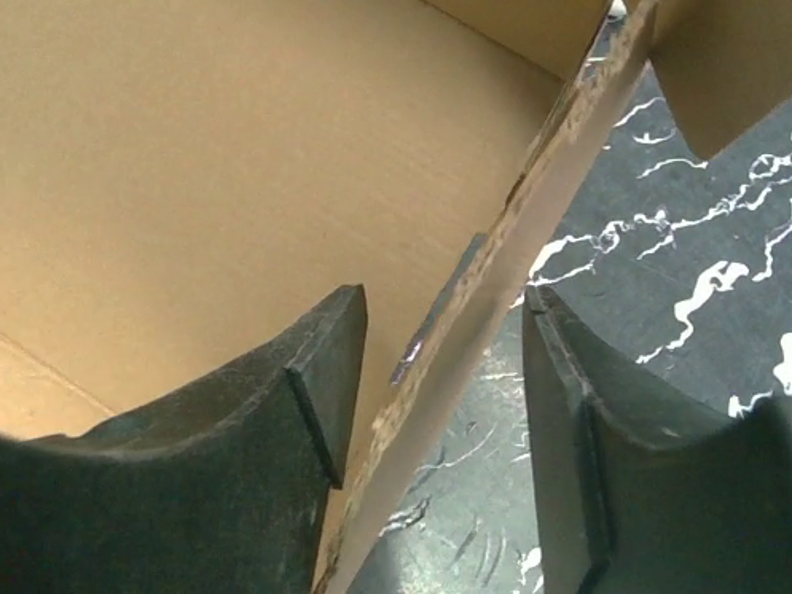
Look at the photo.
Input: Moving forward 60 millimeters along where it's aimed, does the hand stay short of the cardboard at (x=180, y=93)?
[1] Yes [2] No
Output: 1
Input: Lateral offset direction of the cardboard at (x=180, y=93) relative to the TCP: left or right?
[1] left [2] right
Output: 1
